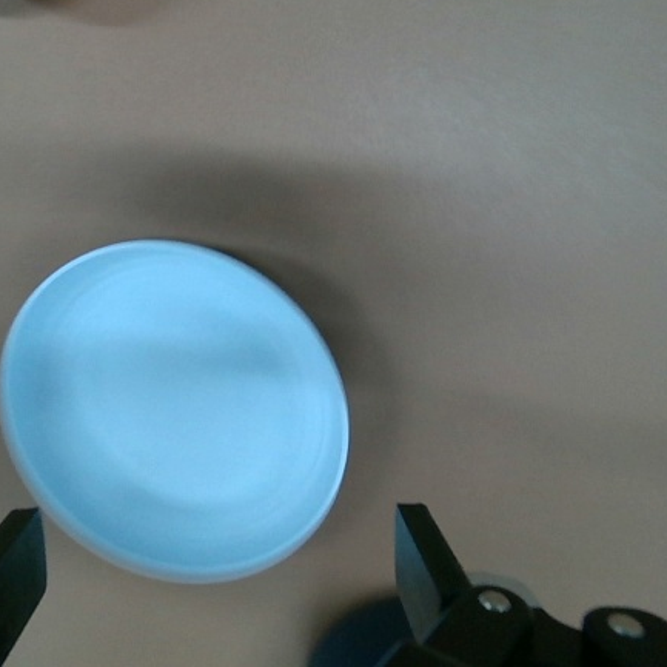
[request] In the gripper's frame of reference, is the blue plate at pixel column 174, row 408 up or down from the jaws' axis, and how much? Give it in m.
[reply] down by 0.028
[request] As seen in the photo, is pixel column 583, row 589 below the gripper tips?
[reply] yes
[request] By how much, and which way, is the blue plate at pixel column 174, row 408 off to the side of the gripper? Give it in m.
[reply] left by 0.038
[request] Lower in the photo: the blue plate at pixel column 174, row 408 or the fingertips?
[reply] the fingertips
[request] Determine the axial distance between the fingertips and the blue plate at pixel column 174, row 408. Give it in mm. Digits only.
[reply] 191
